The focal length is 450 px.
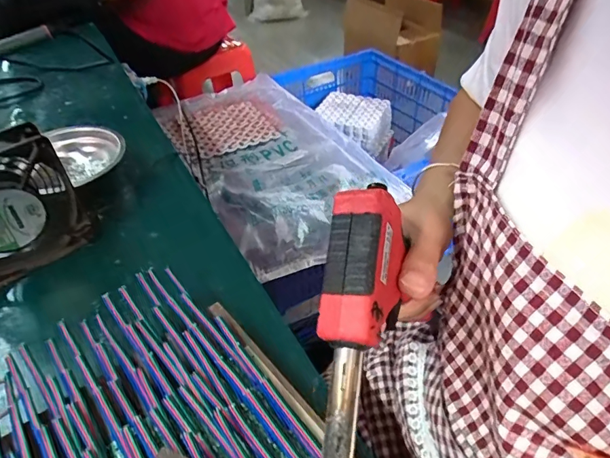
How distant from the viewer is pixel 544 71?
0.228 m

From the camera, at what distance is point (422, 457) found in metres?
0.351

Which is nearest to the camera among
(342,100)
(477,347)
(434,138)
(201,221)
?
(477,347)

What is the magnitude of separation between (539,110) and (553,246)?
0.236 feet

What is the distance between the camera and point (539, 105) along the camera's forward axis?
0.231 meters

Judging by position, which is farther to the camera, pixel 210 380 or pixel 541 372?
pixel 210 380

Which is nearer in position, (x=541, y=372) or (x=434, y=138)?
(x=541, y=372)

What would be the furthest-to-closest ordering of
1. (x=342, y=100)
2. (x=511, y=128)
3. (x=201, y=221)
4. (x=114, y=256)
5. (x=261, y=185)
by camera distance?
(x=342, y=100)
(x=261, y=185)
(x=201, y=221)
(x=114, y=256)
(x=511, y=128)

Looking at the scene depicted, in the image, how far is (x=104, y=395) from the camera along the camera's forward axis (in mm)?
284

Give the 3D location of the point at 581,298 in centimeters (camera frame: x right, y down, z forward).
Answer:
(12.4, 3.1, 20.0)

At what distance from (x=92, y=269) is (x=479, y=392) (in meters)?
0.352

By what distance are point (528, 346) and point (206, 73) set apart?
156.1cm

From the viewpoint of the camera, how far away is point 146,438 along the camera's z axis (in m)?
0.270

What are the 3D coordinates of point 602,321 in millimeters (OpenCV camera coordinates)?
(128, 40, 192)

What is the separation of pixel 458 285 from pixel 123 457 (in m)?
0.232

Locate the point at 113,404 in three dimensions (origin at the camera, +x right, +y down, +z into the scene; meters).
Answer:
(-0.120, 0.110, 0.281)

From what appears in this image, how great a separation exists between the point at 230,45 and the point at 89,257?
54.35 inches

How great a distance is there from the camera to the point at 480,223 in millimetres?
259

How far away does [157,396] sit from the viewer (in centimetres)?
28.2

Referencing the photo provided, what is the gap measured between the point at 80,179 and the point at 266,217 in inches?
15.85

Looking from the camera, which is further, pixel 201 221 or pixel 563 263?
pixel 201 221

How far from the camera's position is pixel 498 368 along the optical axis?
0.232m

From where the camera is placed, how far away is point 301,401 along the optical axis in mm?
282
